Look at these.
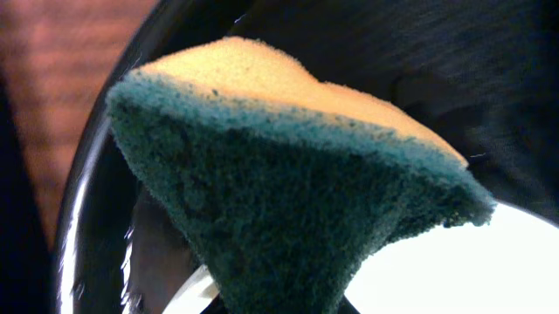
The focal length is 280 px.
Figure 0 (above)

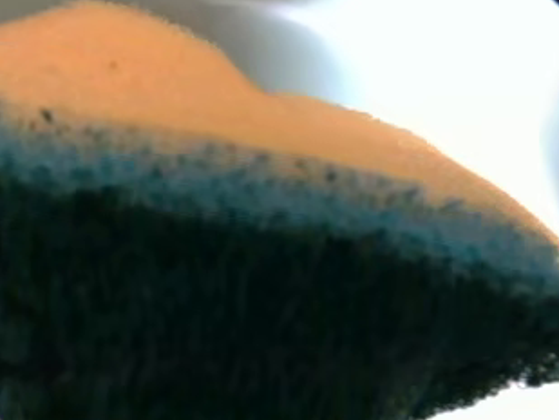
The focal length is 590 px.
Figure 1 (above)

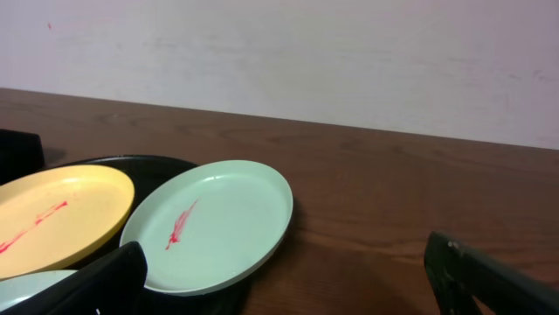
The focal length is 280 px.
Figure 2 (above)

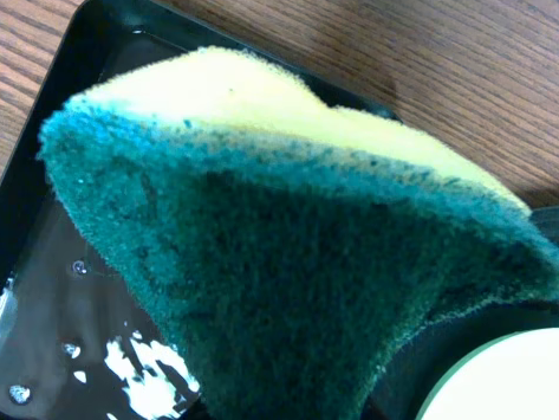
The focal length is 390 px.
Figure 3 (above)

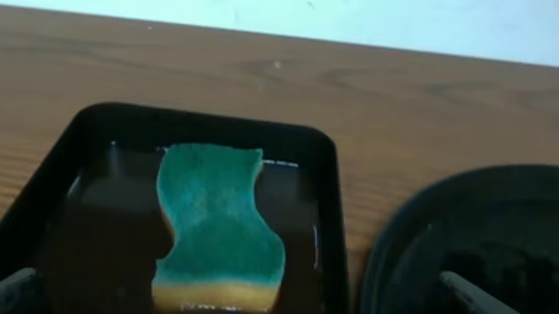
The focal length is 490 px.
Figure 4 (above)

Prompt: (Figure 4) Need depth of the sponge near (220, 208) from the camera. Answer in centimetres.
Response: 29.7 centimeters

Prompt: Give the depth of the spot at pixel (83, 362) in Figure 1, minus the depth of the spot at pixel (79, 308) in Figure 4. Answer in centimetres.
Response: -20.6 centimeters

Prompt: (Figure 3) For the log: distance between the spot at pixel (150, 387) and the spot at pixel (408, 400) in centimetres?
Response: 16.3 centimeters

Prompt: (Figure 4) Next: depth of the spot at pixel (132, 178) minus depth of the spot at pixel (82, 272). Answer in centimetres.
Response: 7.0 centimeters

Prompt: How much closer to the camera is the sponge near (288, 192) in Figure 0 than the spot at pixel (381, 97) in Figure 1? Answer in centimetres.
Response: 6.4 centimeters

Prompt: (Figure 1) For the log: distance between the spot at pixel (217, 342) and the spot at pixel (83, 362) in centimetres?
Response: 1.3 centimeters

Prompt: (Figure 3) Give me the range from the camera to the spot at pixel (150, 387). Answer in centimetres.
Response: 23.3 centimeters

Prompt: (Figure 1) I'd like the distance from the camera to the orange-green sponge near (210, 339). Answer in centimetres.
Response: 5.2 centimeters

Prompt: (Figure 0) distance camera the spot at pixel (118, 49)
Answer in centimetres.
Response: 11.2 centimeters

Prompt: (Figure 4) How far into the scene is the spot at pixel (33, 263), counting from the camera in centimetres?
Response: 27.6 centimeters

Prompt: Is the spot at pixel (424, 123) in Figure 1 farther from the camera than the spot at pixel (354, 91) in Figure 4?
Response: no

